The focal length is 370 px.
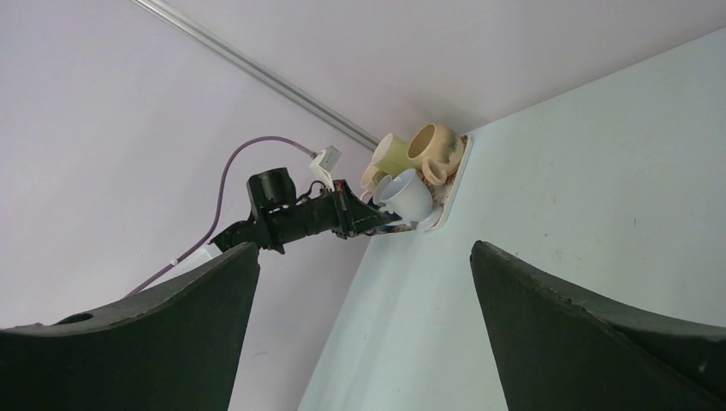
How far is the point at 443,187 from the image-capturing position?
2.423 feet

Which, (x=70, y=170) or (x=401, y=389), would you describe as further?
(x=70, y=170)

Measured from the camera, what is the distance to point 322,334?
93.4 centimetres

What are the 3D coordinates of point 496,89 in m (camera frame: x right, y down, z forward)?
(0.228, -0.205, 0.642)

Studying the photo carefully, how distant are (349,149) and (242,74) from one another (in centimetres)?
32.7

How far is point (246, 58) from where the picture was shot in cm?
88.8

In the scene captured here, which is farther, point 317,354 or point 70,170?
point 317,354

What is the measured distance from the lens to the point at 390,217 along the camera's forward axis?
72.1 cm

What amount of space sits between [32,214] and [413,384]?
0.786 meters

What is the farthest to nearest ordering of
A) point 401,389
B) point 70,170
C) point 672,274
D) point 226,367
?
point 70,170 > point 401,389 > point 672,274 > point 226,367

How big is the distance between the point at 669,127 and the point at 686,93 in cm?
4.2

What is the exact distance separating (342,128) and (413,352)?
61.5cm

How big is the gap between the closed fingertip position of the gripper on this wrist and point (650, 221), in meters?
0.351

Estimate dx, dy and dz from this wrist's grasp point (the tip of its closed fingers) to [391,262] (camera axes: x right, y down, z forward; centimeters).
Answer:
(5.5, 10.0, 63.3)

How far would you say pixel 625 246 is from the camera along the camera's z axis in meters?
0.370

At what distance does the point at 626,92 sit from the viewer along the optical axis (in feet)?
1.524

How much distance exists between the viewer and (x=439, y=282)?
1.989ft

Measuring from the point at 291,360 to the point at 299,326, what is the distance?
8.1 cm

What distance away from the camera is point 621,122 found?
44.8 cm

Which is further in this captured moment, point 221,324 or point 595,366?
point 221,324

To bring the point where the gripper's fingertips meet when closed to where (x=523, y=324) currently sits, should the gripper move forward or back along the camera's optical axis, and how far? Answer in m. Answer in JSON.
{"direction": "back", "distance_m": 0.048}

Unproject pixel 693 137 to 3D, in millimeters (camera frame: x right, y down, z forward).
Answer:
(328, -70, 366)

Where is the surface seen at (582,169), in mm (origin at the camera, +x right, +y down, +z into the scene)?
(275, -47, 464)

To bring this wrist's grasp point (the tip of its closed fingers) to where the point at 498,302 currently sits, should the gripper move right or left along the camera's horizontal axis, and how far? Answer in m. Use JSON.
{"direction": "right", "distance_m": 0.044}

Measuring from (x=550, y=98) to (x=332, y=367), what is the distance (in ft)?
2.166

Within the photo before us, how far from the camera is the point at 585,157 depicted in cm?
47.1

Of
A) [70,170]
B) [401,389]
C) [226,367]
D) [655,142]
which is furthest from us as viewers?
[70,170]
